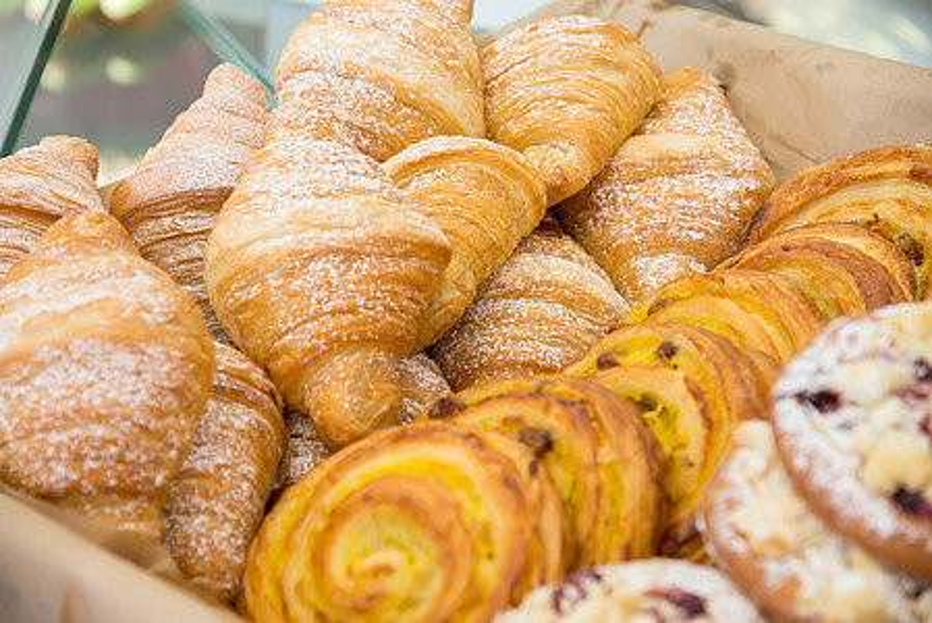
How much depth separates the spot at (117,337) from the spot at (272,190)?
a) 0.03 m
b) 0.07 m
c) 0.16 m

b

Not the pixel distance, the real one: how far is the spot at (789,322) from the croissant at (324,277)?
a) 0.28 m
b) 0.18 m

b

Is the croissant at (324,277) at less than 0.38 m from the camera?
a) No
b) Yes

a

